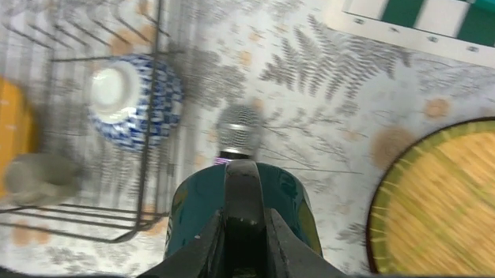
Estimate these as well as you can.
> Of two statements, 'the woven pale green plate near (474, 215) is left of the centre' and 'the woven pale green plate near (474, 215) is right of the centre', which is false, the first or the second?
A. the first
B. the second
A.
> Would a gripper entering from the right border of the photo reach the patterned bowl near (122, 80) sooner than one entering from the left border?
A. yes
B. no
B.
